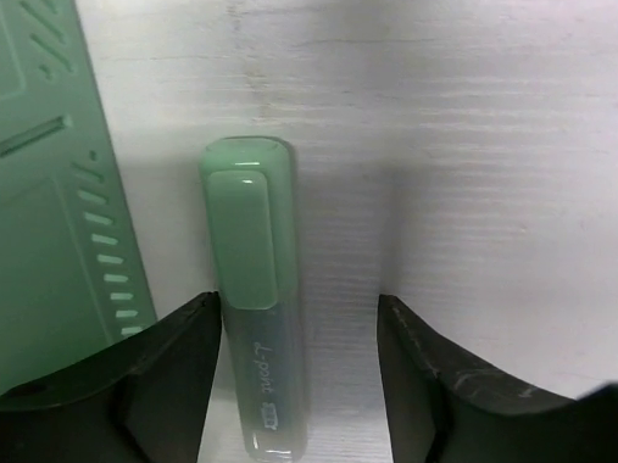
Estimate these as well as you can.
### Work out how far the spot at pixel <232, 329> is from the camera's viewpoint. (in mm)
141 mm

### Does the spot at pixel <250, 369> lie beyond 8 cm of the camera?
Yes

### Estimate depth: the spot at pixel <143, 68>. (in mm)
125 mm

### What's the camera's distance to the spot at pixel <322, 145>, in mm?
128 mm

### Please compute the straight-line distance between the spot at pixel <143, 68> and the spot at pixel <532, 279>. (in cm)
12.2 cm

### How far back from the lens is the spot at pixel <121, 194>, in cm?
13.7 cm

